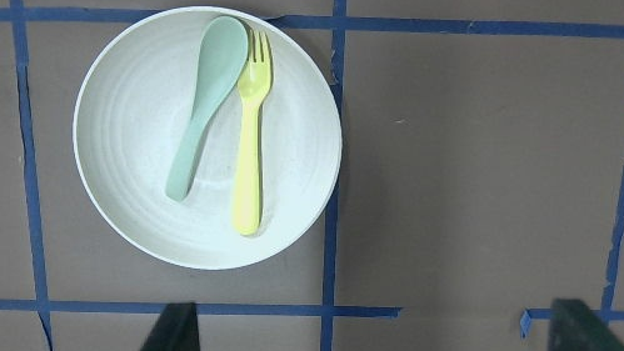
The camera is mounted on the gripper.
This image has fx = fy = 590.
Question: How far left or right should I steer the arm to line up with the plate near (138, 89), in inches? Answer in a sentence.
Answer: Measured sideways from the fingers, the position of the plate near (138, 89) is 6.5 inches left.

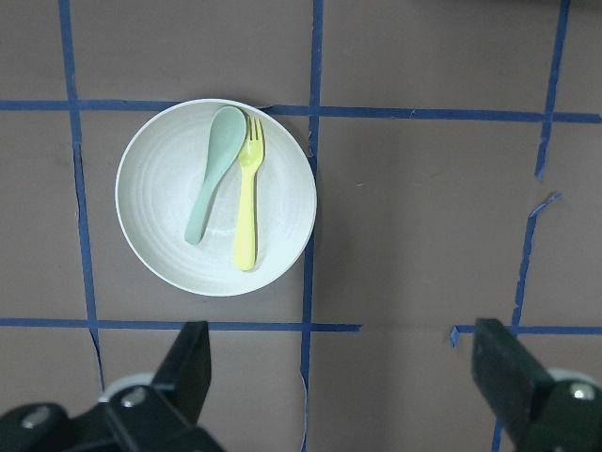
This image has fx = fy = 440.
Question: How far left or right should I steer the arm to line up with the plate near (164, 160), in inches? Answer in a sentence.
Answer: Measured sideways from the fingers, the position of the plate near (164, 160) is 6.5 inches left.

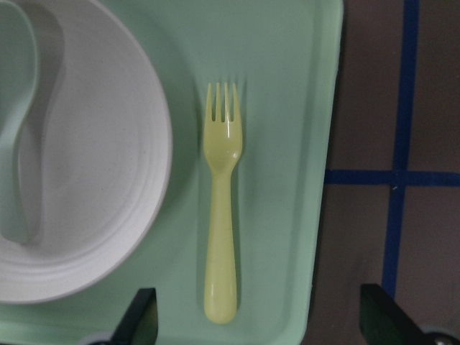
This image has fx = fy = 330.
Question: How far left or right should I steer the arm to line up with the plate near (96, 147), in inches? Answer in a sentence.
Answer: Measured sideways from the fingers, the position of the plate near (96, 147) is 4.0 inches left.

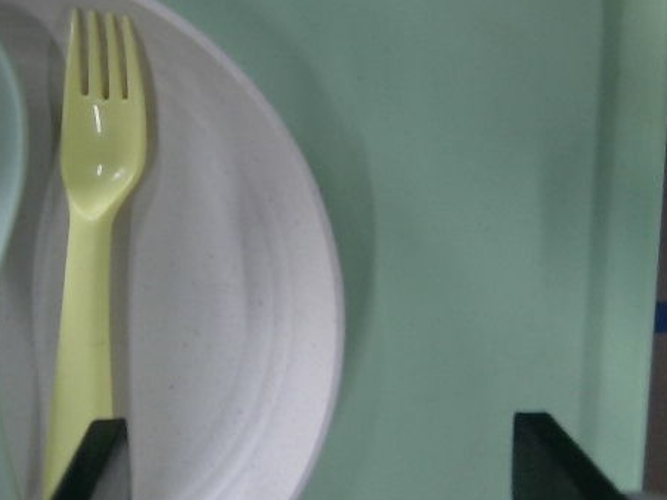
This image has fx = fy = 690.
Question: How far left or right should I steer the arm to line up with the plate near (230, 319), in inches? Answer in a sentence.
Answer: Measured sideways from the fingers, the position of the plate near (230, 319) is 0.9 inches left.

